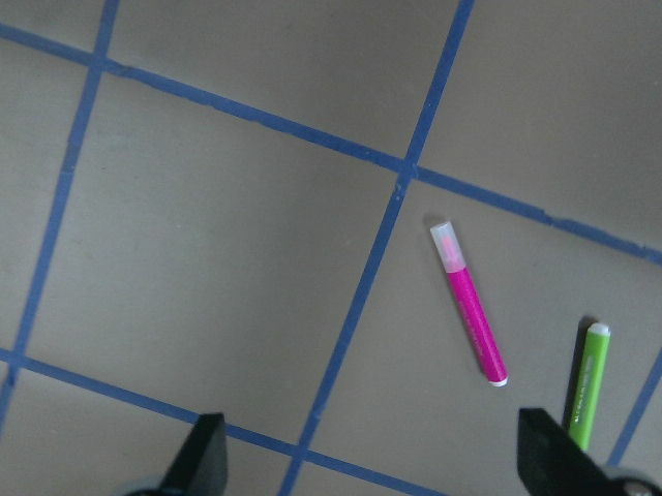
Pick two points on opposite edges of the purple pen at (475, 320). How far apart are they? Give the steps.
Actual span ≈ 13.3 cm
Endpoints: (439, 224), (500, 385)
Span in the image = √((500 - 439)² + (385 - 224)²) = 172 px
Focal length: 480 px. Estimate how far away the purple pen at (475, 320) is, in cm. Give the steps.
Distance from the camera = focal length × actual span / span in the image = 480 × 13.3 / 172 = 37.1 cm
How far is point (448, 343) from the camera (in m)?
0.37
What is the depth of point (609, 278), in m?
0.36
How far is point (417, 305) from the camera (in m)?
0.37
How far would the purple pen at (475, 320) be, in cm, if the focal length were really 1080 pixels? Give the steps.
Distance from the camera = focal length × actual span / span in the image = 1080 × 13.3 / 172 = 83.5 cm
